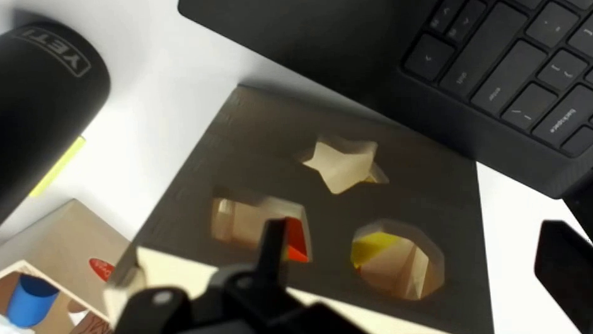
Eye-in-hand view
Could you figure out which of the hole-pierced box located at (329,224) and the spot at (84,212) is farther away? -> That's the spot at (84,212).
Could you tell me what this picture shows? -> A box with shaped cutouts in its top sits on a white surface between a black laptop and a dark Yeti drinkware item, with part of another box at the lower left and black gripper parts in front.
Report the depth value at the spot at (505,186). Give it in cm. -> The depth is 26.3 centimeters.
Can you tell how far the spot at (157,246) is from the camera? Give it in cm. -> Estimated at 15.8 centimeters.
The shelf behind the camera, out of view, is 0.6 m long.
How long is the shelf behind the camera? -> 0.6 m
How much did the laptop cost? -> I can't tell its price from a photo.
